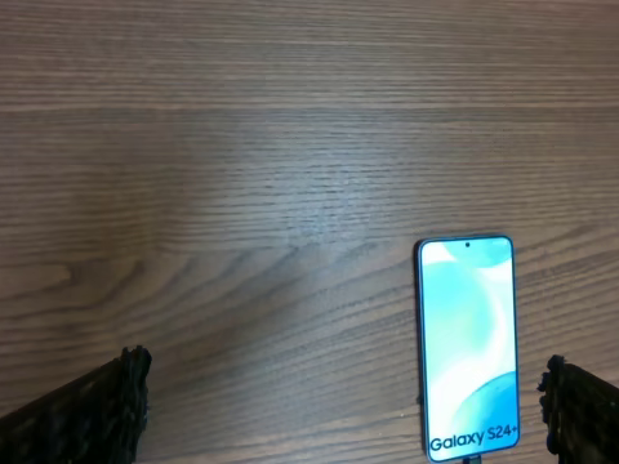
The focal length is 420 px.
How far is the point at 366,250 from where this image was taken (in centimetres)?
28.4

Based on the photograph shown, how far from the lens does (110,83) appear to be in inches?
10.19

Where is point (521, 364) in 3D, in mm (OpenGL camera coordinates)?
(162, -101, -305)

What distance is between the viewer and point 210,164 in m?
0.268

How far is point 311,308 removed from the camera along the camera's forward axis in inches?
10.95

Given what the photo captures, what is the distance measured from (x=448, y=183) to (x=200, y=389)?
0.215 meters

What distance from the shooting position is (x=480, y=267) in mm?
289

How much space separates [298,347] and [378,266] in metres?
0.076

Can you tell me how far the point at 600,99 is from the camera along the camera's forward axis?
12.47 inches

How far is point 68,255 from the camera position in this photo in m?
0.255

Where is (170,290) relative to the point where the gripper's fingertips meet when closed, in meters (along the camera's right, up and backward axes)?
(-0.092, -0.002, -0.169)

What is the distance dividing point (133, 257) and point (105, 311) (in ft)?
0.116

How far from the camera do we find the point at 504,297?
29.2 centimetres

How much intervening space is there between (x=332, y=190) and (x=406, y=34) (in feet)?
0.407

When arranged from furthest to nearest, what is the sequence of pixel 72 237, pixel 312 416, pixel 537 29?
1. pixel 537 29
2. pixel 312 416
3. pixel 72 237

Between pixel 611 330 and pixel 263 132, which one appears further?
pixel 611 330

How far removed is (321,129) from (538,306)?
211 mm

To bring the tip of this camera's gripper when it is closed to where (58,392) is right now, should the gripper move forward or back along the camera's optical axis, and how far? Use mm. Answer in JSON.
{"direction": "back", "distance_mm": 18}

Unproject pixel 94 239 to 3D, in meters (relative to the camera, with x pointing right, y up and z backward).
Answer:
(-0.125, -0.004, -0.257)

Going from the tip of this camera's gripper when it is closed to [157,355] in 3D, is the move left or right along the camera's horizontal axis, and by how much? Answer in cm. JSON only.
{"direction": "left", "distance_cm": 9.9}

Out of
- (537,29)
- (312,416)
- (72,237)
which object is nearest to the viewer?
(72,237)

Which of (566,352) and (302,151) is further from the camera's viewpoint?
(566,352)

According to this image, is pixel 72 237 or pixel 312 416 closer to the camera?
pixel 72 237

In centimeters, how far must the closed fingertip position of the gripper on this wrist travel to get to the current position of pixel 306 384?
19.5

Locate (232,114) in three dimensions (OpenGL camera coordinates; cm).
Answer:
(-4.8, 7.4, -27.0)

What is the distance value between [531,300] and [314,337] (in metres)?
0.170

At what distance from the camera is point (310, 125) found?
0.278 m
